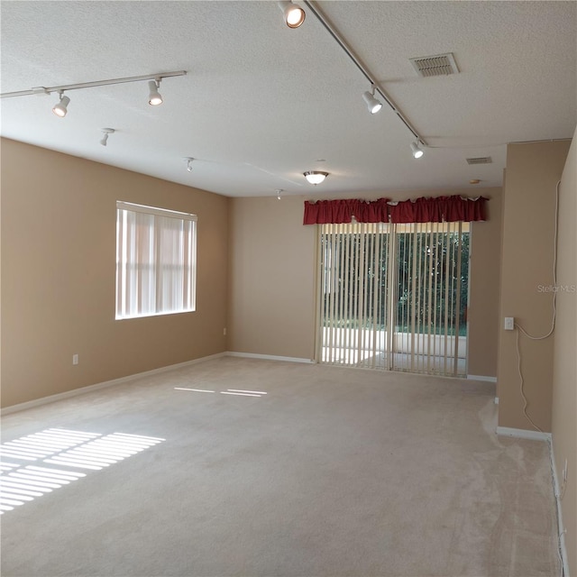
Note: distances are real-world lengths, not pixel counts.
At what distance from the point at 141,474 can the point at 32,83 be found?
273cm

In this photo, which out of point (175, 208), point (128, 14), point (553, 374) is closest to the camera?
point (128, 14)

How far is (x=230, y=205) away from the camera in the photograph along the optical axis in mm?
8719

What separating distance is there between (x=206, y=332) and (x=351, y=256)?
2.56m

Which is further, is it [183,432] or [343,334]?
[343,334]

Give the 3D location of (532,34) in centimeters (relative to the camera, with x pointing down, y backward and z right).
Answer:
(-126, -258, 121)

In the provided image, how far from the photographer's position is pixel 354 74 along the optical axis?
3.16 m

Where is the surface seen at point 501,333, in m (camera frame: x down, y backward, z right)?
(0.40, -4.71, 1.93)

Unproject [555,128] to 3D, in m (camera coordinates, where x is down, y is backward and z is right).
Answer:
(-1.27, -4.14, 2.13)

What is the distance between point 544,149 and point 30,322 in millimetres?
5098

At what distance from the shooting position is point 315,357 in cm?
816

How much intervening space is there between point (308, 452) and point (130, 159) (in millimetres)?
3724

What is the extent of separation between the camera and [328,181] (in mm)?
6953

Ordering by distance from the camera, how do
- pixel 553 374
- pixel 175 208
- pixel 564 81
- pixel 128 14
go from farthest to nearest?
pixel 175 208, pixel 553 374, pixel 564 81, pixel 128 14

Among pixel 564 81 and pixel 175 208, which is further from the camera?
pixel 175 208

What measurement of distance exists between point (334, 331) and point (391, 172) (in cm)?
278

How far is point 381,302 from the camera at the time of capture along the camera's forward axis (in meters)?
7.67

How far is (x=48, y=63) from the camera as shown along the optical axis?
3094mm

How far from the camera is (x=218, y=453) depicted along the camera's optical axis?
13.4 feet

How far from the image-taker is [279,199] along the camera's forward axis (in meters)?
8.37

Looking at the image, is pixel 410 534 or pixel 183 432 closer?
pixel 410 534

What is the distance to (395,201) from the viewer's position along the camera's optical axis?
24.9ft

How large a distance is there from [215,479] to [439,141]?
11.3 feet
